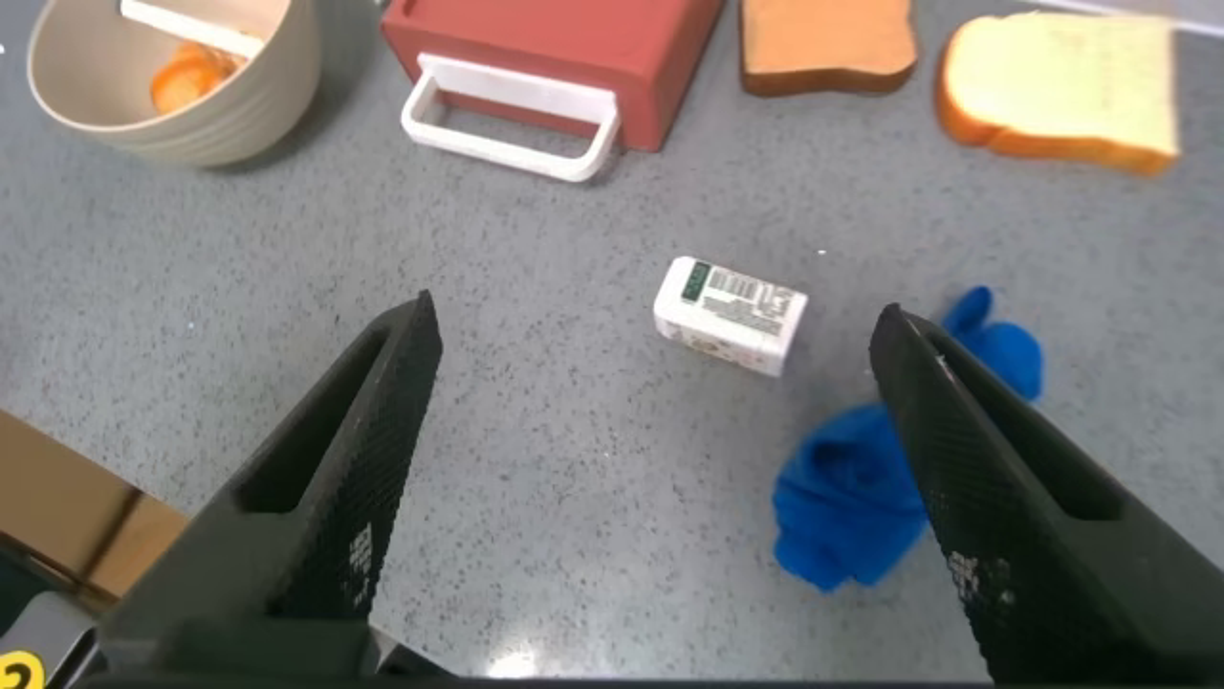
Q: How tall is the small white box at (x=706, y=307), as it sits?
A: 46mm
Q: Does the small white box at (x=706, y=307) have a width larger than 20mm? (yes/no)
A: yes
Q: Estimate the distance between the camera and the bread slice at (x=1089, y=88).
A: 387mm
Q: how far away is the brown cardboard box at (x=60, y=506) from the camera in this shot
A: 466mm
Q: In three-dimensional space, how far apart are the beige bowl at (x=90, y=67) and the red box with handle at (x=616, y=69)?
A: 390mm
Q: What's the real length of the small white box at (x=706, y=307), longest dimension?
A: 79mm
